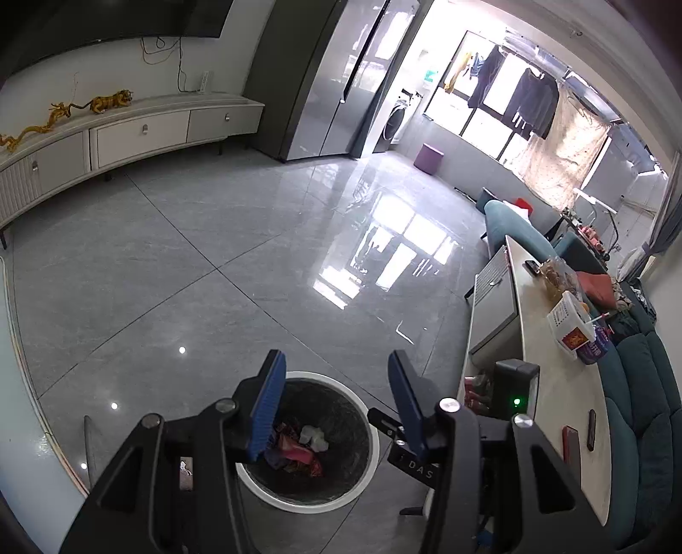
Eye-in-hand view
nearer the camera? the white crumpled tissue seen at column 313, row 437 or the point at column 521, row 223
Answer: The white crumpled tissue seen at column 313, row 437.
In this photo, does the long side table seen at column 550, row 354 lie less than 400 mm from the point the shot was taken from? Reply YES or NO.
Answer: NO.
Say how much deeper the point at column 514, row 234 sits than the point at column 493, row 298. Answer in mm.
Answer: Around 469 mm.
Which one is closer to the lens, the point at column 536, row 445 or the point at column 271, row 96, in this image?
Answer: The point at column 536, row 445.
I'm wondering how far the long side table seen at column 550, row 354 is from the white crumpled tissue seen at column 313, row 437. Answer in mm.
Answer: Around 667 mm.
How far does the point at column 241, row 460 lie from the point of view of this shot, in mm?
Answer: Around 68 mm.
How far does the point at column 511, row 317 lie from the point of view of this shot, in mm?
Answer: Around 687 mm.
